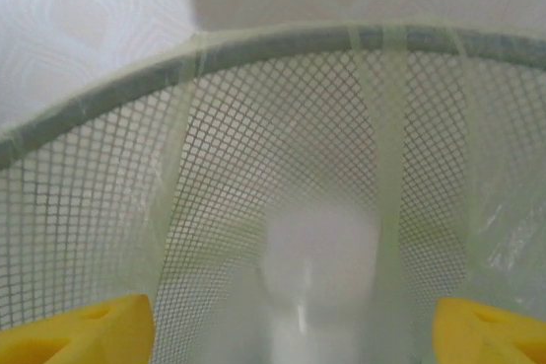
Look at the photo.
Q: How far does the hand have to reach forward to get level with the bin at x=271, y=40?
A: I'd say 0.059m.
